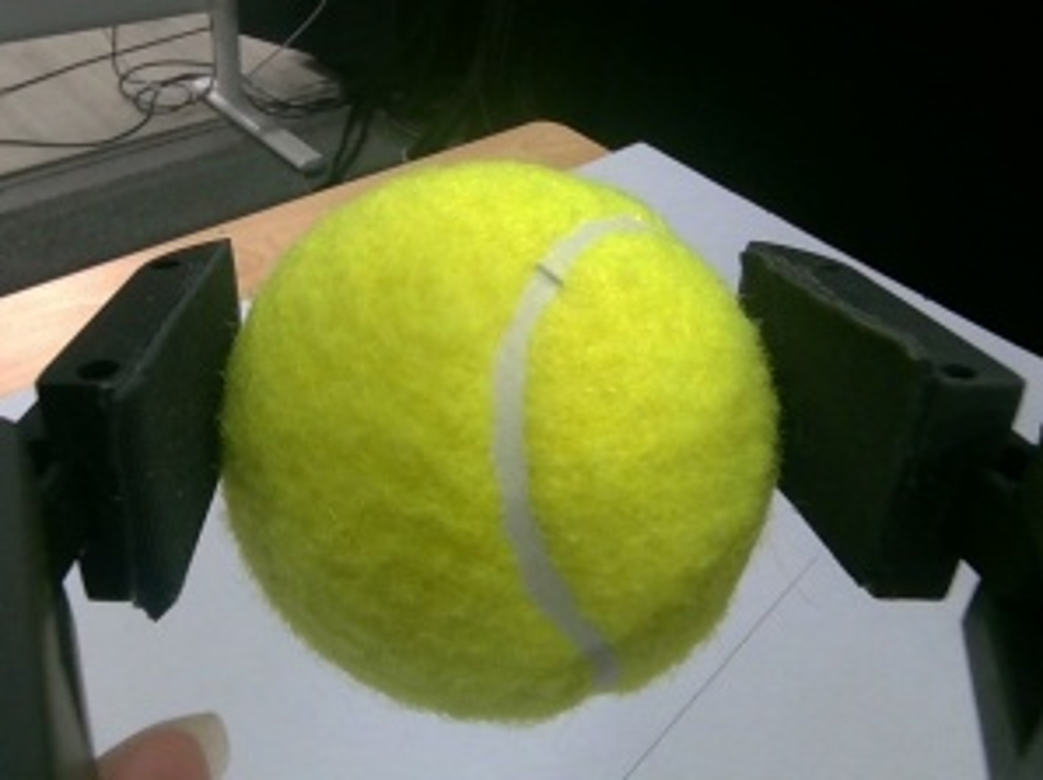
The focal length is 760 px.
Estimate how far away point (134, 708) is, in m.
0.262
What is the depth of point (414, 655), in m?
0.071
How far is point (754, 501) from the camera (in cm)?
7.6
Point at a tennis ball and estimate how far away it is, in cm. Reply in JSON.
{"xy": [502, 403], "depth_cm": 6.0}
